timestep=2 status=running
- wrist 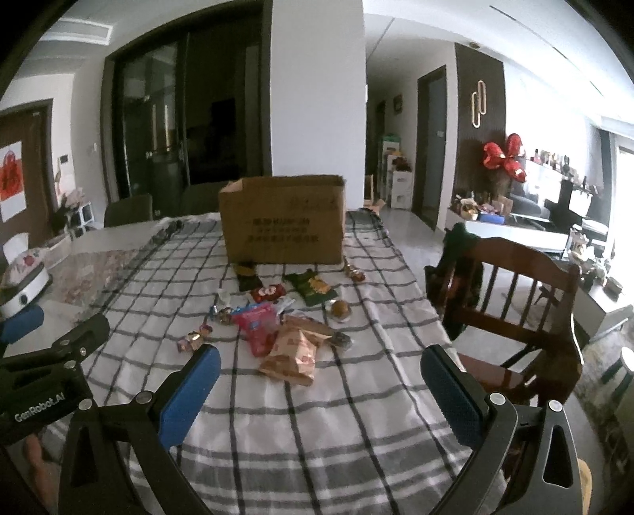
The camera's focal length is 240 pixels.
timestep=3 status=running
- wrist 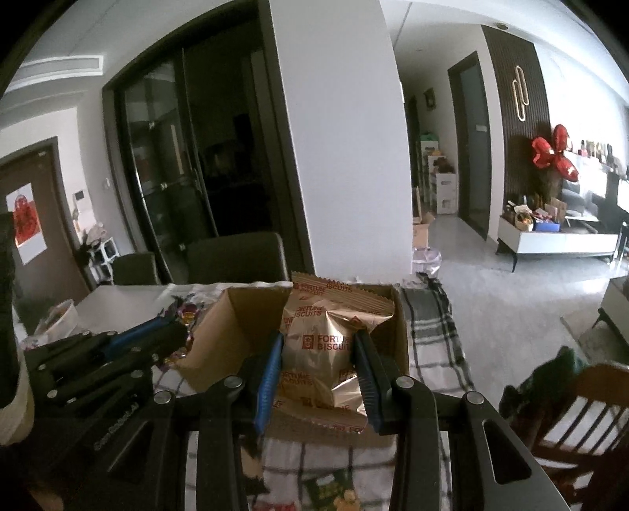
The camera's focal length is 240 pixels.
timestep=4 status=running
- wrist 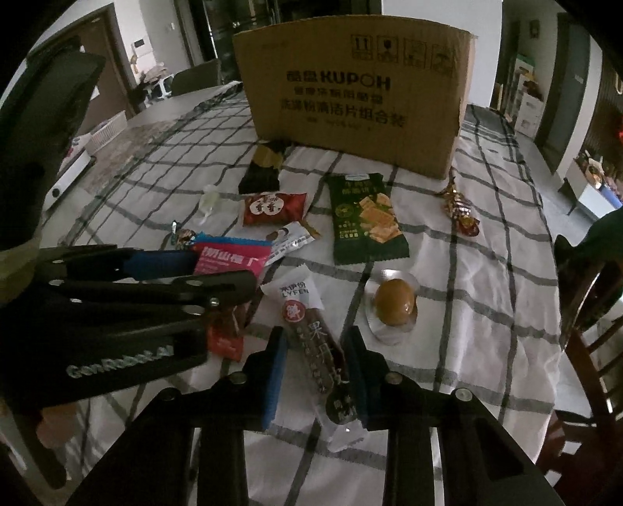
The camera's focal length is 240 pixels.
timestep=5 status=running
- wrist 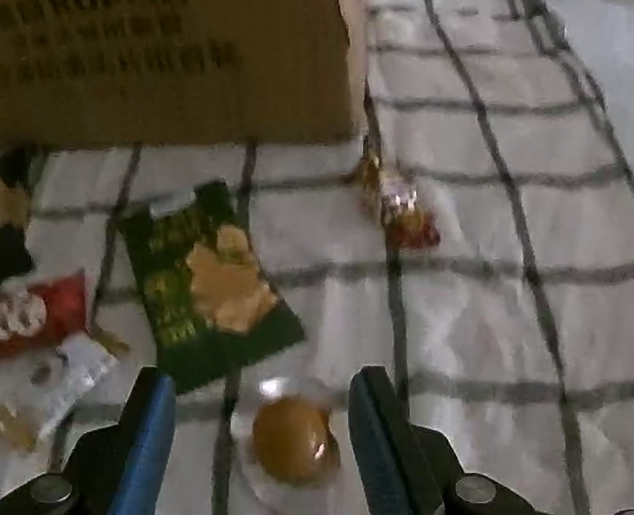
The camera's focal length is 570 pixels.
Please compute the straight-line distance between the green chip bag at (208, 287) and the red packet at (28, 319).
Approximately 70 mm
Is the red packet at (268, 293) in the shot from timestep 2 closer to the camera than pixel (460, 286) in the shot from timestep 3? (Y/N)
Y
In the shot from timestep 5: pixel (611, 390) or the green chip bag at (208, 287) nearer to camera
Pixel (611, 390)
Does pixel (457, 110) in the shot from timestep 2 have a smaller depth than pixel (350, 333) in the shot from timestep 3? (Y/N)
N
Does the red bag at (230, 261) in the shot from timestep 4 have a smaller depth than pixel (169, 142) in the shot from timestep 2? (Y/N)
Y
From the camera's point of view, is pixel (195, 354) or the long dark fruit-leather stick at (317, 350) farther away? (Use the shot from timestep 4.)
The long dark fruit-leather stick at (317, 350)
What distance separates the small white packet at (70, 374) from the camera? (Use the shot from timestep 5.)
Approximately 185 mm
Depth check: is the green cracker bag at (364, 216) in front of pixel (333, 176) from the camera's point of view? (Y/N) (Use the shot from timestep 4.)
Y
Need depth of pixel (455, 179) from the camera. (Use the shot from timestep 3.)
Approximately 2766 mm
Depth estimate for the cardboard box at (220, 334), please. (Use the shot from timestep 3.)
Approximately 301 mm
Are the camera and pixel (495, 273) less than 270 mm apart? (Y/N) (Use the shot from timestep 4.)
Y
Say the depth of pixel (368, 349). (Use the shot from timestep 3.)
Approximately 98 mm
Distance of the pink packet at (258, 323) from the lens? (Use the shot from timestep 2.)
Approximately 290 mm
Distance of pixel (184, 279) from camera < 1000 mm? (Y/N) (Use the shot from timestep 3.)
N
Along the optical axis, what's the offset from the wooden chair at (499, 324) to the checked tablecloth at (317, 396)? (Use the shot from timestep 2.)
Approximately -223 mm
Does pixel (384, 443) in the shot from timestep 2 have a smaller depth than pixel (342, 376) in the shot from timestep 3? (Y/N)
N
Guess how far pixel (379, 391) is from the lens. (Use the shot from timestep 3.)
Approximately 72 mm
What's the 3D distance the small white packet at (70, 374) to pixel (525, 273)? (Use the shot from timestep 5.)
Approximately 171 mm
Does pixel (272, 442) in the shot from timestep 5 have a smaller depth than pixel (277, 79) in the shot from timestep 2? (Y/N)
Y
